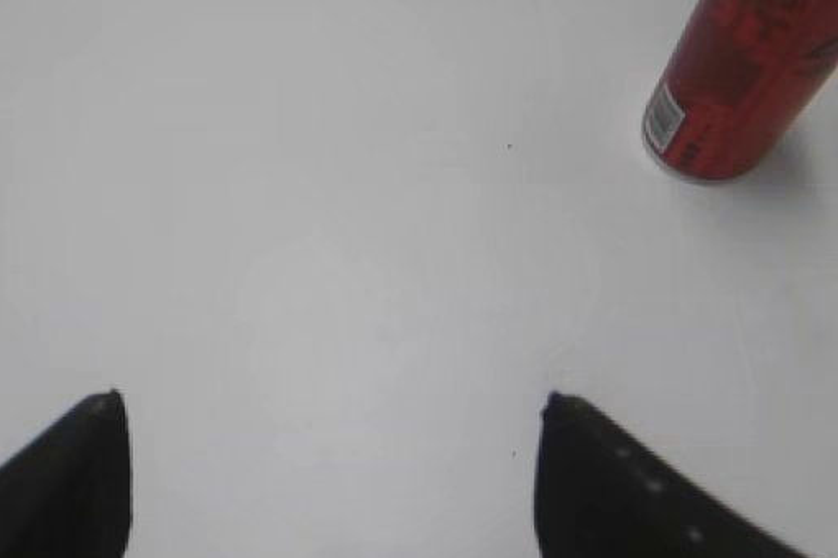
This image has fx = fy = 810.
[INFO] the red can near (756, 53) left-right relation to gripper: Right
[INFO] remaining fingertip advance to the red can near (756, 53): 7.9 in
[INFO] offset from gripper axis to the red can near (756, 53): Right: 6.2 in / up: 1.3 in
